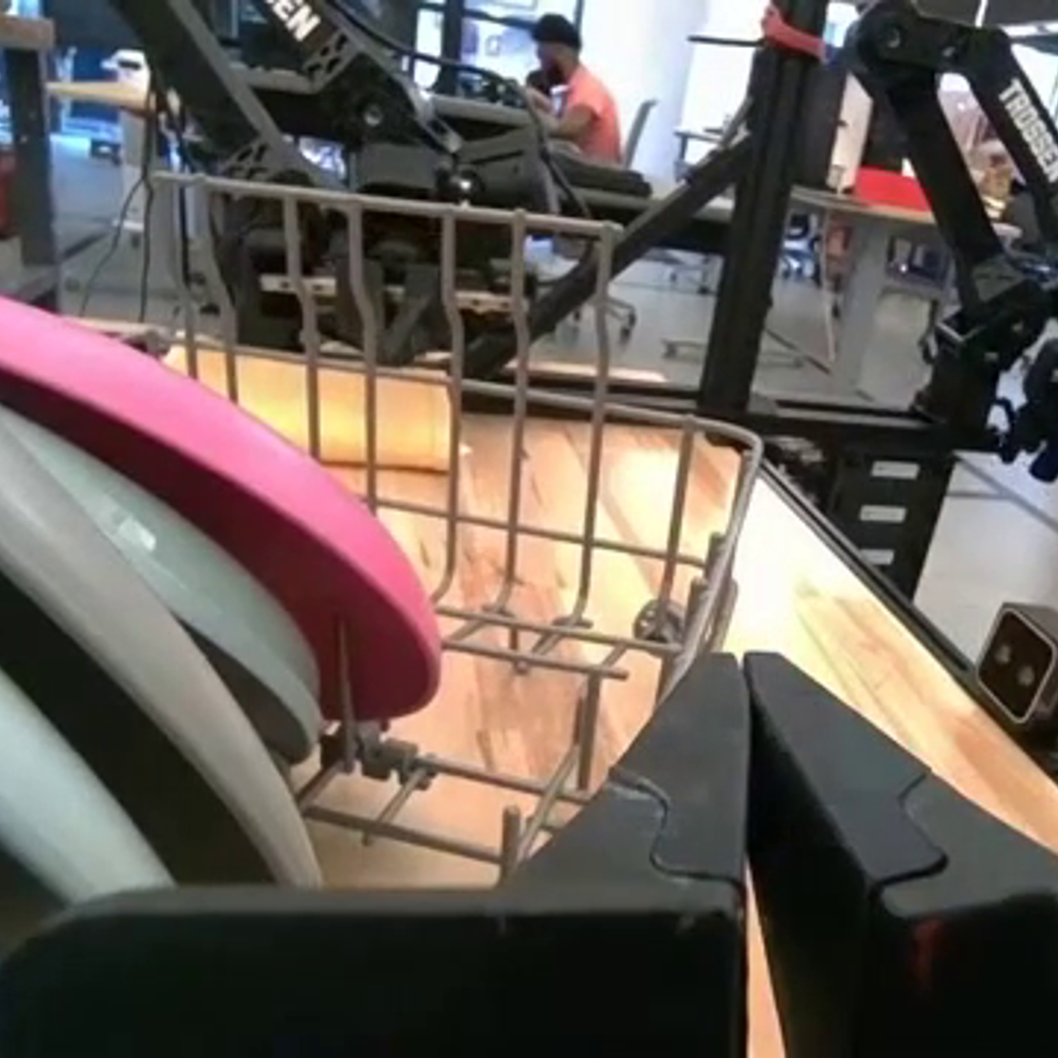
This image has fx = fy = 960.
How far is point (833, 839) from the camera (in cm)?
7.0
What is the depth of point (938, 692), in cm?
46.1
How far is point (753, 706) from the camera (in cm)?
9.1
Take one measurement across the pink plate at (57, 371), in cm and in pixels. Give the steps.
Actual size ≈ 13.4 cm
Opposite edges: (0, 297), (433, 690)
Apparent size = √((433 - 0)² + (690 - 297)²) = 585 px
